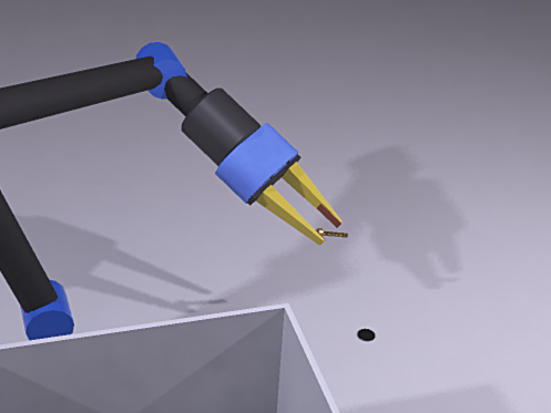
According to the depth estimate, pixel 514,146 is 62 in from the camera.
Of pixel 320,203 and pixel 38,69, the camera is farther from pixel 38,69.
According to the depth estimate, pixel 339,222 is 41 in from the camera.
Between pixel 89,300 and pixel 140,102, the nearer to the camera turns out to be pixel 89,300.
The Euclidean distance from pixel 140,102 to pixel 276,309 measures 37 in.
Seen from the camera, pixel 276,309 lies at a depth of 32 in.
